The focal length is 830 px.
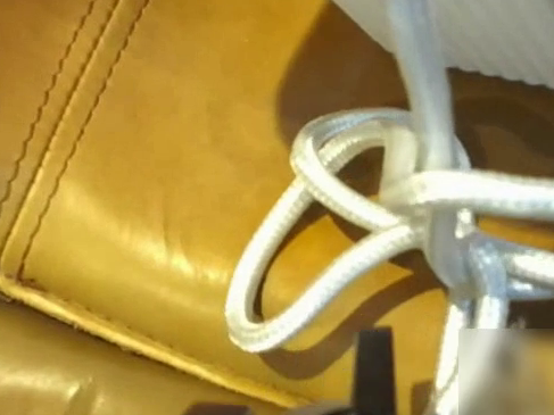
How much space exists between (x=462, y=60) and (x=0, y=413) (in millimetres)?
161

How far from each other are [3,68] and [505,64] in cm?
13.2

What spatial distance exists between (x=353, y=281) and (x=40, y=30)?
0.357 ft

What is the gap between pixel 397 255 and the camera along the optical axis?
22.1cm

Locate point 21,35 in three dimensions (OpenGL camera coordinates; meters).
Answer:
(-0.067, 0.045, -0.240)

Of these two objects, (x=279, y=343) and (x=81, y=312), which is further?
(x=81, y=312)

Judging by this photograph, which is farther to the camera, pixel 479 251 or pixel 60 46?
pixel 60 46

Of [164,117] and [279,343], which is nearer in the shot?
[279,343]

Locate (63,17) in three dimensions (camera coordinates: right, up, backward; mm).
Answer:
(-58, 52, -247)

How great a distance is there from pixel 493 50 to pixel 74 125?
0.117 metres

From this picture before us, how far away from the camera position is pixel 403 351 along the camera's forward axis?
0.698 feet

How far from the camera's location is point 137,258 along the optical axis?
0.242m

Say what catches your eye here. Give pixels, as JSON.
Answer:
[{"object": "white cord", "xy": [470, 185]}]

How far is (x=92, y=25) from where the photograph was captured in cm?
25.1

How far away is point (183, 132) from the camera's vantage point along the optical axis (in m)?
0.248

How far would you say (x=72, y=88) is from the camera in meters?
0.247

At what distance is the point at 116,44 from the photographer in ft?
0.829

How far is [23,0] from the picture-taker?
0.240 meters
